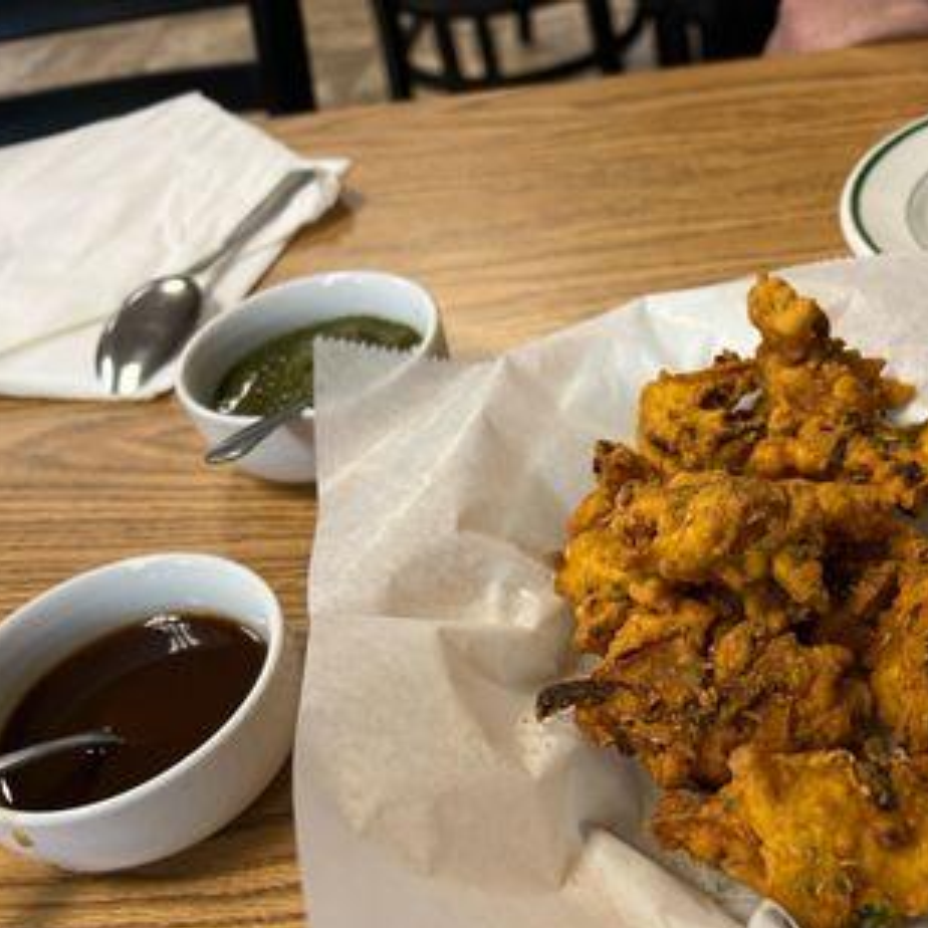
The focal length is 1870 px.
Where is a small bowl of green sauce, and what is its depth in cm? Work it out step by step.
Pixel: (284, 357)
Edge pixels: (191, 417), (417, 284)
Span in the image = sqrt((417 - 191)^2 + (417 - 284)^2) = 262 px
Physical span ≈ 9.0 cm
Depth = focal length * physical span / span in the image = 1870 * 9.0 / 262 = 64.2 cm
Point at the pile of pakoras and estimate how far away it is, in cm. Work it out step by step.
Pixel: (812, 634)
Edge pixels: (703, 369), (920, 911)
Span in the image = sqrt((920 - 703)^2 + (911 - 369)^2) = 584 px
Physical span ≈ 15.1 cm
Depth = focal length * physical span / span in the image = 1870 * 15.1 / 584 = 48.4 cm
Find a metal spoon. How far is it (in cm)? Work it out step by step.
Pixel: (176, 302)
Edge pixels: (100, 378), (305, 170)
Span in the image = sqrt((305 - 100)^2 + (378 - 170)^2) = 292 px
Physical span ≈ 11.0 cm
Depth = focal length * physical span / span in the image = 1870 * 11.0 / 292 = 70.4 cm
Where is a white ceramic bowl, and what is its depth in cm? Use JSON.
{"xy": [164, 793], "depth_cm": 47.6}
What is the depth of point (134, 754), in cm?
50.1
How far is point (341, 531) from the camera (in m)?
0.536
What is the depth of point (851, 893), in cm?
43.9
